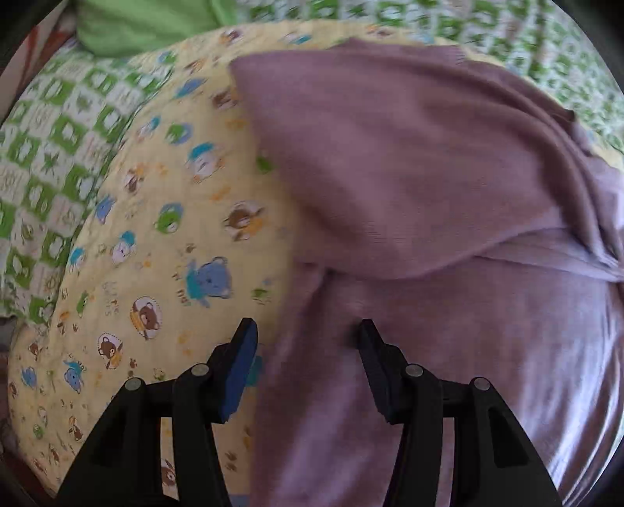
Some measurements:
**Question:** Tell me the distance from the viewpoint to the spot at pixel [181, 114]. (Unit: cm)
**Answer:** Approximately 18.8 centimeters.

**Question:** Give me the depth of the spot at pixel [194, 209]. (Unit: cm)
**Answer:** Approximately 16.7 centimeters.

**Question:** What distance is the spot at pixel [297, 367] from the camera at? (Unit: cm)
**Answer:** Approximately 12.1 centimeters.

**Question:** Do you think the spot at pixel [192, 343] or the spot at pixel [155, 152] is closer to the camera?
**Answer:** The spot at pixel [192, 343].

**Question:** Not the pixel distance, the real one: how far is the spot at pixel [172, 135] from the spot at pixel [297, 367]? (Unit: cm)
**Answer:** Approximately 23.2 centimeters.

